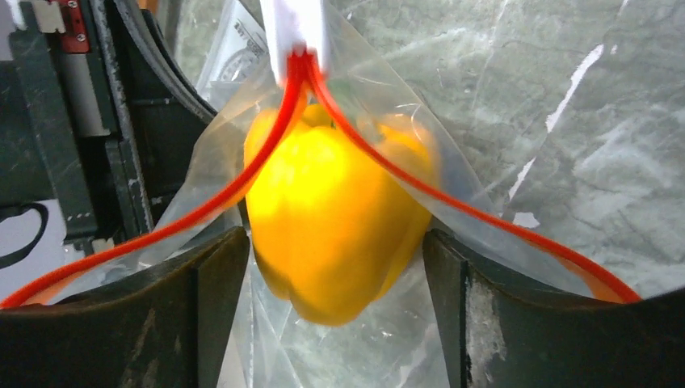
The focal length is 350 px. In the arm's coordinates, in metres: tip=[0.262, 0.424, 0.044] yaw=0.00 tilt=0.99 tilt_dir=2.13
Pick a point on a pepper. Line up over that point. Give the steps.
Pepper: at (338, 222)
Going straight down, the gripper lands at: (335, 236)
Offset right in the picture ≈ 0.024 m
Offset up in the picture ≈ 0.012 m
Picture right, in the arm's axes = (cos(yaw), sin(yaw)) = (cos(0.00), sin(0.00)) = (1.000, 0.000)
Picture up, in the arm's axes = (-sin(yaw), cos(yaw)) = (0.000, 1.000)
Move = offset right × picture right + offset up × picture up = 0.024 × (1.000, 0.000) + 0.012 × (0.000, 1.000) = (0.024, 0.012) m
Goal = tip + move = (0.262, 0.424) + (0.024, 0.012) = (0.286, 0.436) m
Distance to move = √(0.024² + 0.012²) = 0.027 m
Lined up already (within 0.02 m)? 0.027 ≥ 0.02, so no
